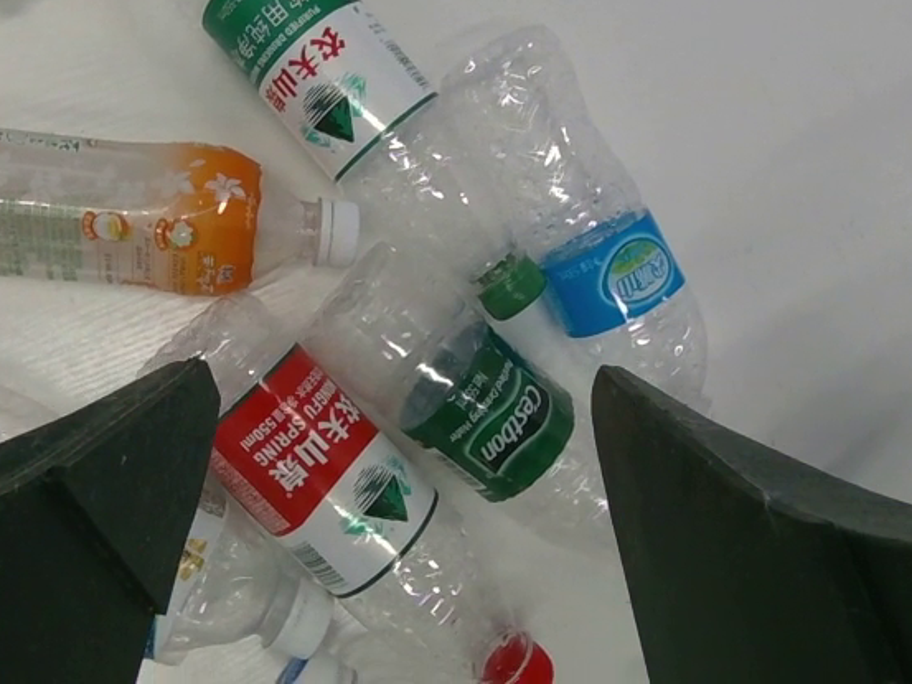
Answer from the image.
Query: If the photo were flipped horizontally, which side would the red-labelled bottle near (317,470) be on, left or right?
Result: Right
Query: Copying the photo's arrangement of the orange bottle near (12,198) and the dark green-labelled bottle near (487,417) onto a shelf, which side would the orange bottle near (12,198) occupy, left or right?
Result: Left
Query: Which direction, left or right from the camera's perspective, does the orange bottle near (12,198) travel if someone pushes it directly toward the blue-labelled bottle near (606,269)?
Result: Right
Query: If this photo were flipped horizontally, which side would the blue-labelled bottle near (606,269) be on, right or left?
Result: Left
